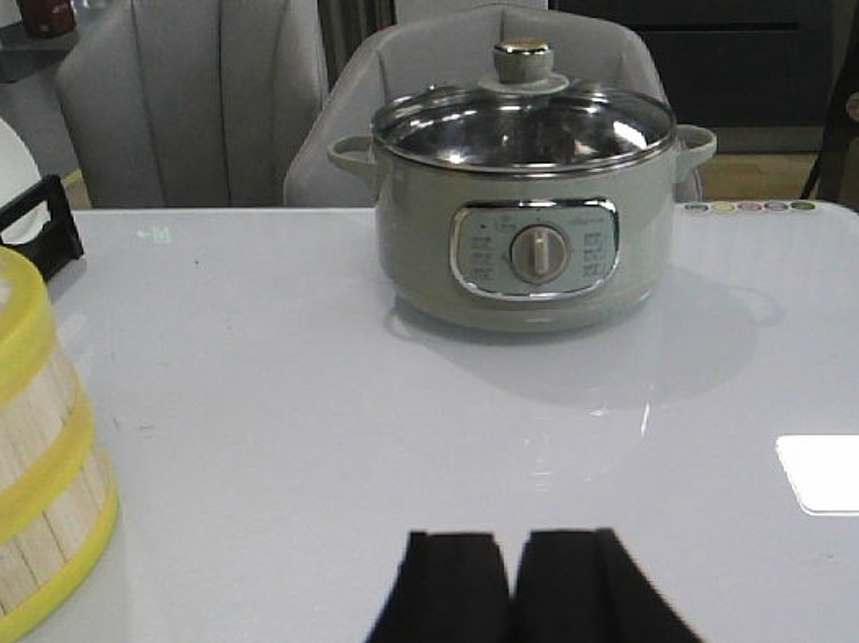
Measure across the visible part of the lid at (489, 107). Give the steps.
Actual size ≈ 23.1 cm
Edges: (383, 107), (670, 107)
Size in the image = 670 - 383 = 287 px
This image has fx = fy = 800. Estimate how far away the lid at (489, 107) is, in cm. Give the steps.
Depth = focal length · actual size / size in the image = 800 · 23.1 / 287 = 64.4 cm
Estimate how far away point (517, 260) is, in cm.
56.3
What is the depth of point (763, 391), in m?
0.570
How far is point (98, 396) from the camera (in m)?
0.570
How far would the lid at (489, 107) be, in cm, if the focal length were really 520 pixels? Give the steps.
Depth = focal length · actual size / size in the image = 520 · 23.1 / 287 = 41.9 cm
